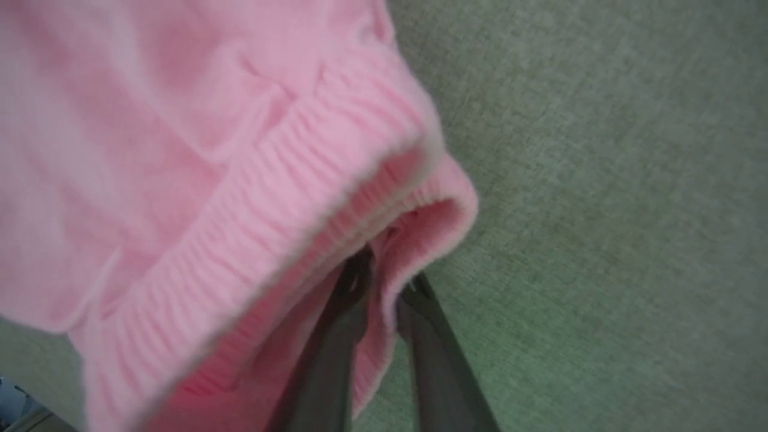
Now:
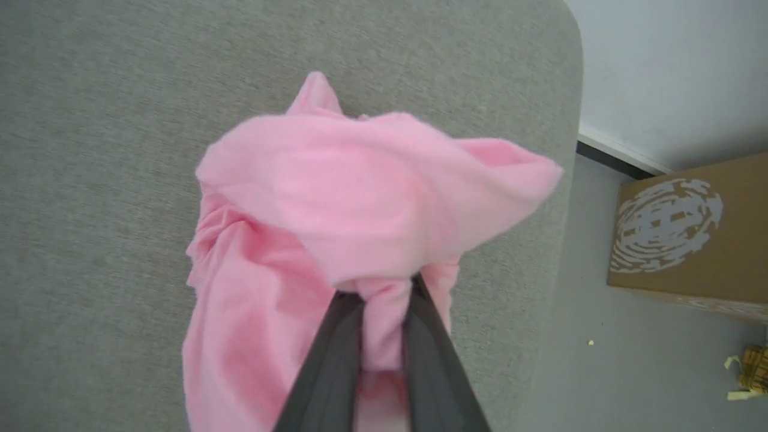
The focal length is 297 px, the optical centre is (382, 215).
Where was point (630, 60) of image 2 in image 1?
out of view
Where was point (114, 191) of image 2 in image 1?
[575, 280]
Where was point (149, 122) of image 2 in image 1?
[665, 173]
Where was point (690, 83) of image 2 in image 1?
out of view
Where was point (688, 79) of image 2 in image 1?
out of view
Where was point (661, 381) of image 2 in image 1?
out of view
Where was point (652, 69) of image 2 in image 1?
out of view
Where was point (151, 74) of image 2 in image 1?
[689, 81]
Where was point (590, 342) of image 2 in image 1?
out of view
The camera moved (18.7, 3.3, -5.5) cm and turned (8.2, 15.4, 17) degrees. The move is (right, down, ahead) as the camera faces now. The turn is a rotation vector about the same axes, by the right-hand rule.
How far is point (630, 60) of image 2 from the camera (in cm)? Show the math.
Same point in image 1: out of view, so can't triangulate
Depth by eye ~ 45.3 cm
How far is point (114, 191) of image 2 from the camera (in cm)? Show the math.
Same point in image 1: (575, 280)
Lens distortion: small
With the camera's turn undone = (575, 280) rotated by (-8.2, -15.4, -17) degrees = (495, 271)
Shift in x = 495 - 114 = 381 px
Pixels from centre = 495 - 382 = 113 px
Depth = (focal length * move right - pixels from centre * move ahead) / shift = (297 * 18.7 - 113 * (-5.5)) / 381 = (5553.9 - (-621.5)) / 381 = 6175.4 / 381 = 16.2 cm
